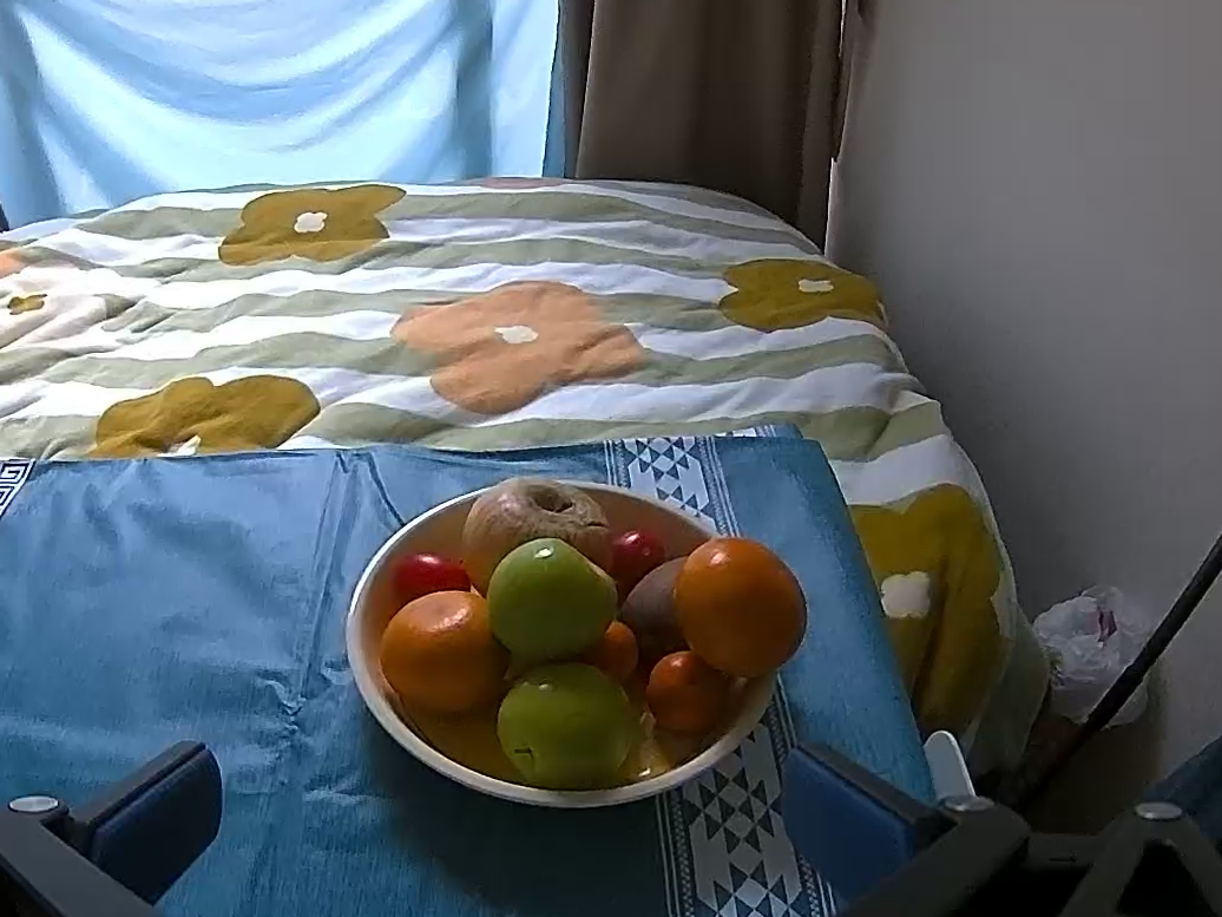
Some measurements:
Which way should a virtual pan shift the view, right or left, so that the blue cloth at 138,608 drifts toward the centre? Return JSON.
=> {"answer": "left"}
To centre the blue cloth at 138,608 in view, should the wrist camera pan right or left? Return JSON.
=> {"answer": "left"}
